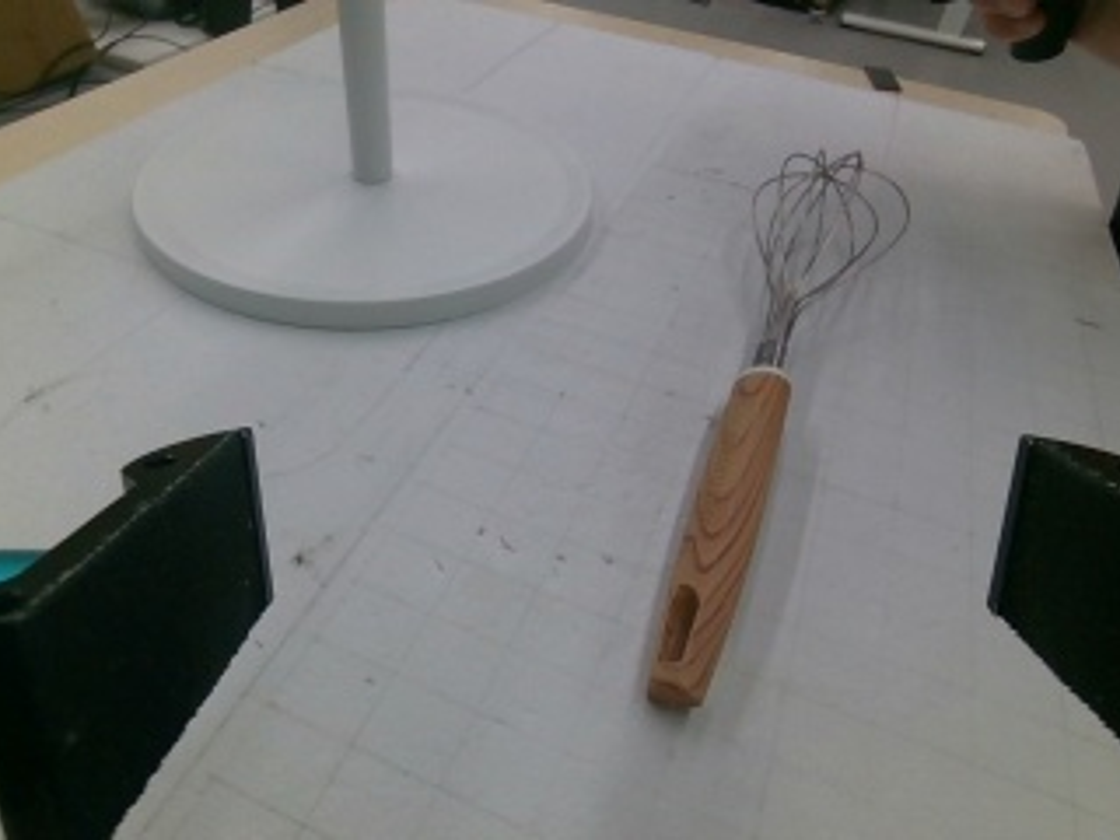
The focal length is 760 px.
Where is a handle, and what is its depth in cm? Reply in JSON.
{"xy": [726, 516], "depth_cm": 21.8}
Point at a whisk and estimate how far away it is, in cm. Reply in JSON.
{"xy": [824, 229], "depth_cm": 38.5}
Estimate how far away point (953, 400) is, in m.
0.295
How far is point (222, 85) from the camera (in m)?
0.448
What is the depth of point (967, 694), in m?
0.205
